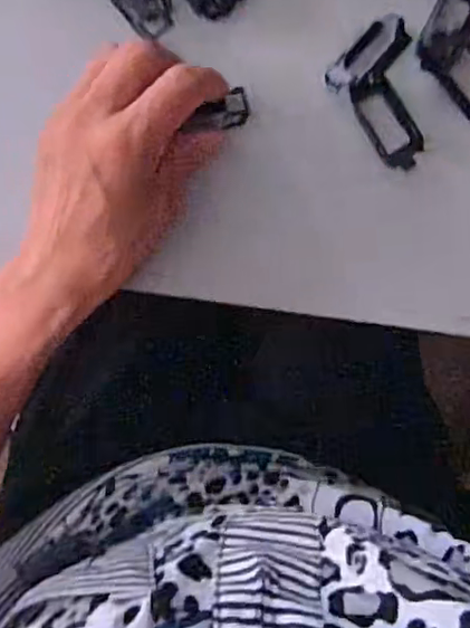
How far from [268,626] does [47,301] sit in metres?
0.162

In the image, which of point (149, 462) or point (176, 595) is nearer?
point (176, 595)

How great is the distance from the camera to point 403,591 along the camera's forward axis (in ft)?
0.797

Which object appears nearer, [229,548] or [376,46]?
[229,548]

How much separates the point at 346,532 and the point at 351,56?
0.758 feet

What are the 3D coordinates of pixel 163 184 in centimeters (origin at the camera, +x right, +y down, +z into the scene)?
(-3.3, -6.0, 28.6)

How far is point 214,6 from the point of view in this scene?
314 mm

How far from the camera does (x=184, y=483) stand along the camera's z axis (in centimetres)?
40.8

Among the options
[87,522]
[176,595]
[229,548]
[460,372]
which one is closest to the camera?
[176,595]

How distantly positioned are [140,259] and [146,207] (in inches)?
1.14

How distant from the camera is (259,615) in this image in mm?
249

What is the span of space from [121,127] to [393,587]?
208mm

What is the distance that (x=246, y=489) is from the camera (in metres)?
0.396

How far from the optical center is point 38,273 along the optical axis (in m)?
0.287

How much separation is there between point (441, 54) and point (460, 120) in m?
0.037

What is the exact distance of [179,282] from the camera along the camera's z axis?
1.095 feet

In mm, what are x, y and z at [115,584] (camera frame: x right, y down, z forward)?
(-46, 103, 254)

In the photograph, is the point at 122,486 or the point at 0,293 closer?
the point at 0,293

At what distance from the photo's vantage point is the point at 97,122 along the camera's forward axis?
0.257 meters

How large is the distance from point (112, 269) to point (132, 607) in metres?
0.137

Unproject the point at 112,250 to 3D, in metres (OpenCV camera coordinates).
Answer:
(-0.056, -0.029, 0.282)

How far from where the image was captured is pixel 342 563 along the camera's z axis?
0.877 feet

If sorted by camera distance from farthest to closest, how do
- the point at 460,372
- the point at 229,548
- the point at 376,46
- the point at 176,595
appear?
1. the point at 460,372
2. the point at 376,46
3. the point at 229,548
4. the point at 176,595
